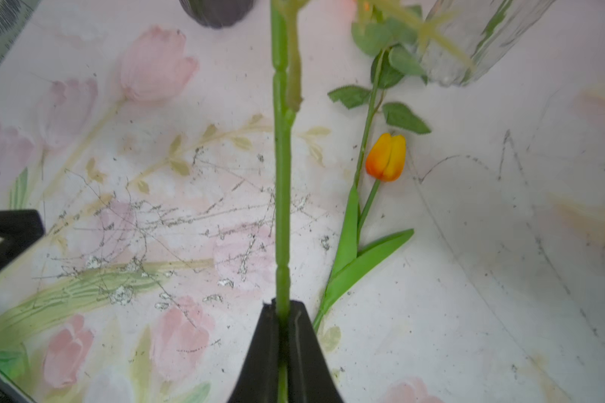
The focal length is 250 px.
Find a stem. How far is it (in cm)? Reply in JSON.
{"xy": [375, 187], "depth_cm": 24.5}
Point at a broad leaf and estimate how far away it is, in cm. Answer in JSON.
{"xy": [401, 117], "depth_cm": 25.7}
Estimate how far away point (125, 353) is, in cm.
26.4
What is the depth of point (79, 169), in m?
0.32
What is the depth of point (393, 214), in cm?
25.5
